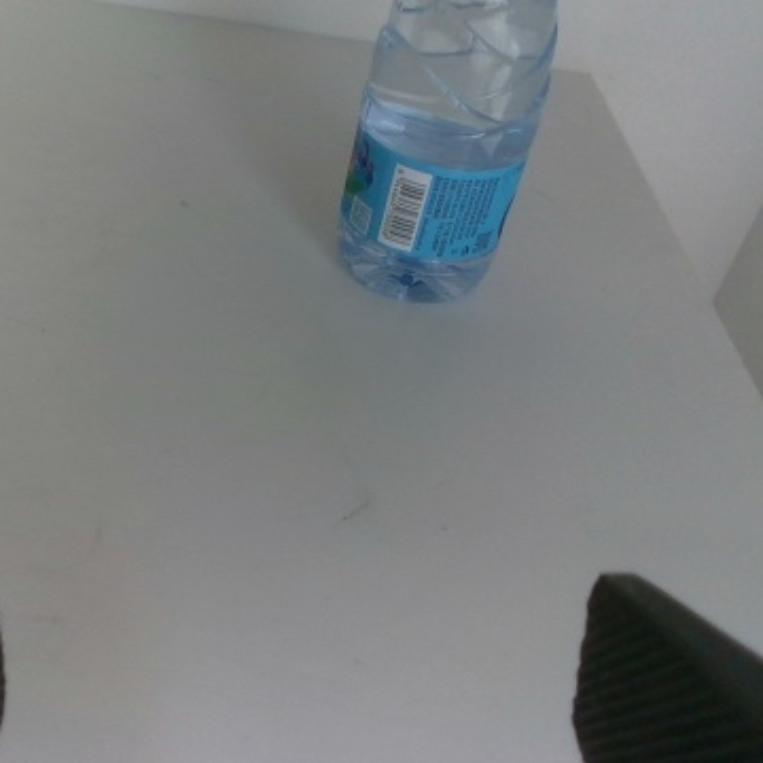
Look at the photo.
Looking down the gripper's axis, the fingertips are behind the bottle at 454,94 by 248mm.
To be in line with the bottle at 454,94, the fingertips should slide 65mm right.
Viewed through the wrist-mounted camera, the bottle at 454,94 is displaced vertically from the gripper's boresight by 48mm up.
